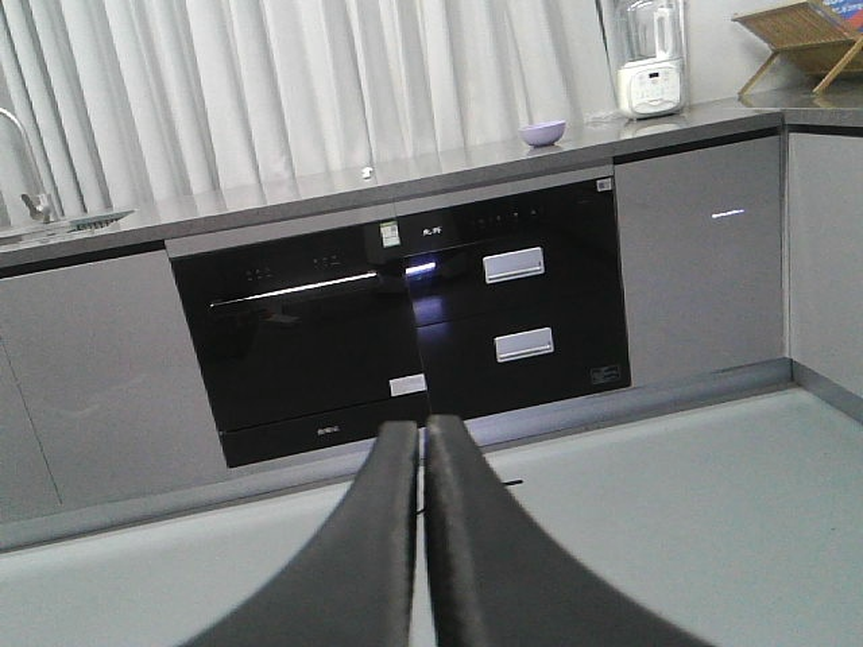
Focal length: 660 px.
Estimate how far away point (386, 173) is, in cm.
192.9
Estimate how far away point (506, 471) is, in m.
1.824
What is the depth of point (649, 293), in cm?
185.5
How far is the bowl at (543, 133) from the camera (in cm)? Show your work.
Actual size ~ 11.3 cm
Opposite edges: (523, 137), (564, 130)
Size in pixels = sqrt((564 - 523)**2 + (137 - 130)**2) = 42 px
Depth = focal length * actual size / size in pixels = 660 * 11.3 / 42 = 177.6 cm
